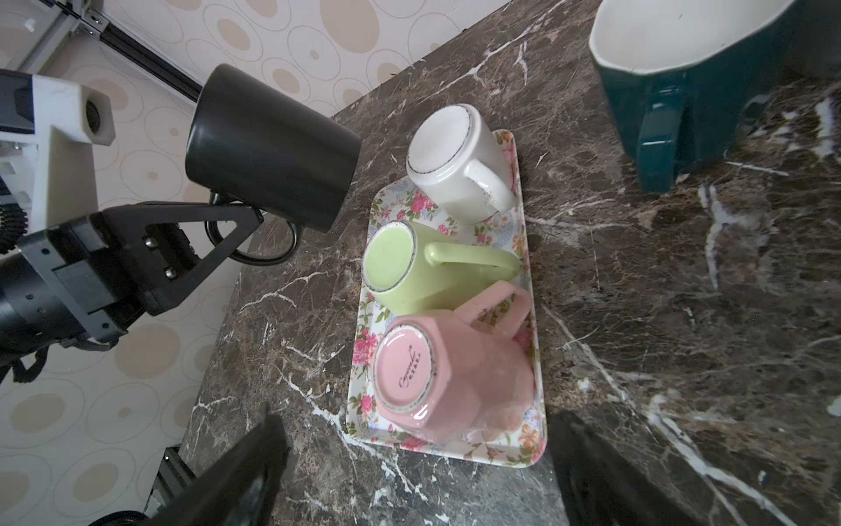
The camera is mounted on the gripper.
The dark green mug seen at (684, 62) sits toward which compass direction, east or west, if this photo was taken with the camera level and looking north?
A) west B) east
B
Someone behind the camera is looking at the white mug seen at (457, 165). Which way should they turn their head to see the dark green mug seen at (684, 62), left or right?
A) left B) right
B
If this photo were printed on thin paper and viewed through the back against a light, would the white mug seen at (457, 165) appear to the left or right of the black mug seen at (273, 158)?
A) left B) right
A
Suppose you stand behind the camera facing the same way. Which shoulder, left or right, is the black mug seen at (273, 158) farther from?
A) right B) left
A
